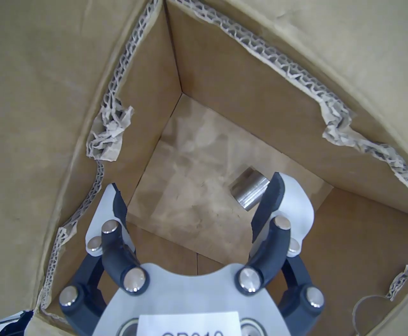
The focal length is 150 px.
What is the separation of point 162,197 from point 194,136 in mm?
111

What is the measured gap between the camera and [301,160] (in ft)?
0.724

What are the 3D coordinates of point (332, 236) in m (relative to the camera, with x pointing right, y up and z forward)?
(0.205, -0.111, 0.224)

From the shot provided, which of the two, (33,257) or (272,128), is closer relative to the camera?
(33,257)

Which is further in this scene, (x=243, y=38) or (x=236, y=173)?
(x=236, y=173)

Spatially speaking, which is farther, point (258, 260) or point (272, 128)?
point (272, 128)

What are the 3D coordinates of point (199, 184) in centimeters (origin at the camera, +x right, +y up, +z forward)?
(-0.1, -3.3, 25.0)

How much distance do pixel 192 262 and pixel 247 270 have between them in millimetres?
225

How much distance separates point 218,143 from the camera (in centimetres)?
23.9

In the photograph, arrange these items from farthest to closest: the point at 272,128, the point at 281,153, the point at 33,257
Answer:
the point at 281,153 → the point at 272,128 → the point at 33,257

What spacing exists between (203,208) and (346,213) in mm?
222

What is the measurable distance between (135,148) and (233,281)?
0.457ft

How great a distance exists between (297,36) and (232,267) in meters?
0.111

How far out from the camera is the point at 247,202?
219 millimetres

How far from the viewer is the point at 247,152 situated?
9.58 inches

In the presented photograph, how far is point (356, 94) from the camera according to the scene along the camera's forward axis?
74 millimetres

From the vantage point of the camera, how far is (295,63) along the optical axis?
76 mm

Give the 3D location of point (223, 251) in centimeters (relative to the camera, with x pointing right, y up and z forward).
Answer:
(4.3, -15.6, 27.4)

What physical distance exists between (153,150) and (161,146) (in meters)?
0.013

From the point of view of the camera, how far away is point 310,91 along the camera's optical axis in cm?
8.0

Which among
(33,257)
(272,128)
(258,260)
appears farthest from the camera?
(272,128)

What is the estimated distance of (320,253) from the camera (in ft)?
0.745

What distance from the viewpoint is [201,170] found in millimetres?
246
